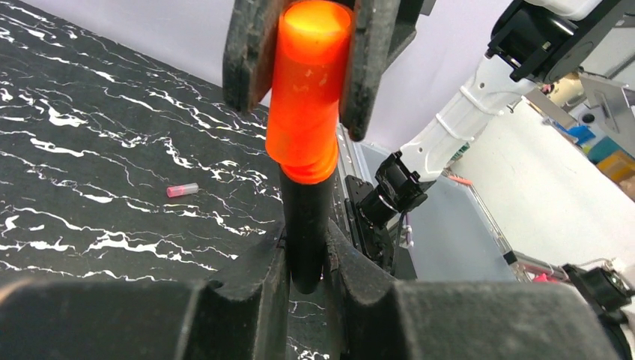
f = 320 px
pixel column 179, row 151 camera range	475 millimeters
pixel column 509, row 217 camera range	2253 millimeters
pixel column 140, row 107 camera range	492 millimeters
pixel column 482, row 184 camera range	2545 millimeters
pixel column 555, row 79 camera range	390 millimeters
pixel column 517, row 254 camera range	831 millimeters
